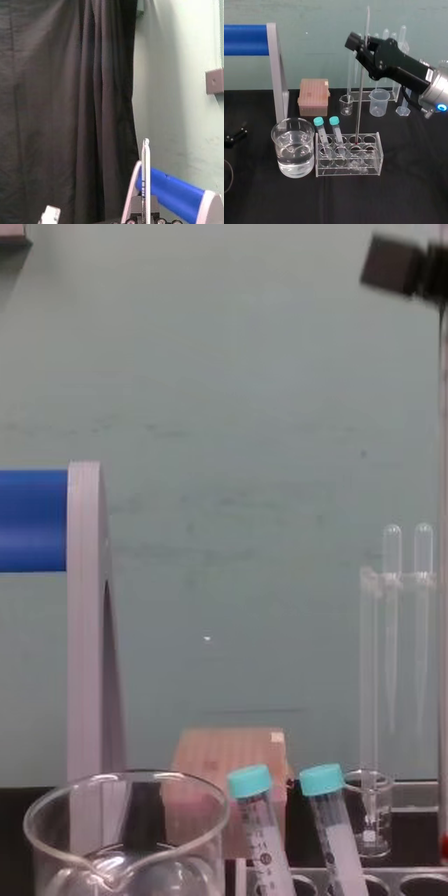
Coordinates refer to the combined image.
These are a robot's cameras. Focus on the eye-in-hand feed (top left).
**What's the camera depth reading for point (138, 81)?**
About 1485 mm from the camera.

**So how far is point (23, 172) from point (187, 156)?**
Roughly 899 mm in a straight line.

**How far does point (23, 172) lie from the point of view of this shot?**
Maybe 1287 mm.

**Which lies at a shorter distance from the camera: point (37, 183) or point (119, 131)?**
Going with point (119, 131).

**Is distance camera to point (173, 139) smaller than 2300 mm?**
yes

